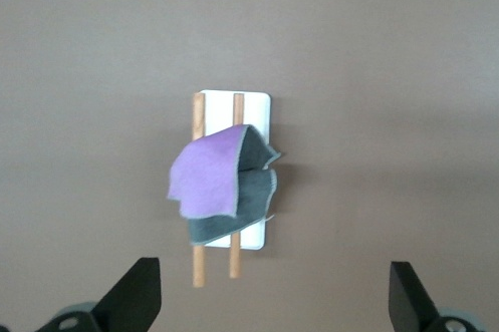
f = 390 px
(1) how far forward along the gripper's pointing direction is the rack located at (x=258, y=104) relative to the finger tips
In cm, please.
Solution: 41 cm.
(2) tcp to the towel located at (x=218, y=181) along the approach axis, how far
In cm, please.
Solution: 29 cm.
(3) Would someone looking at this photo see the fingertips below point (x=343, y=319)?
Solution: No.
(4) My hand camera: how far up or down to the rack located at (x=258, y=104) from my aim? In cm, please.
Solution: Up: 7 cm.
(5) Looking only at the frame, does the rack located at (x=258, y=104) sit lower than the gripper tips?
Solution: No.
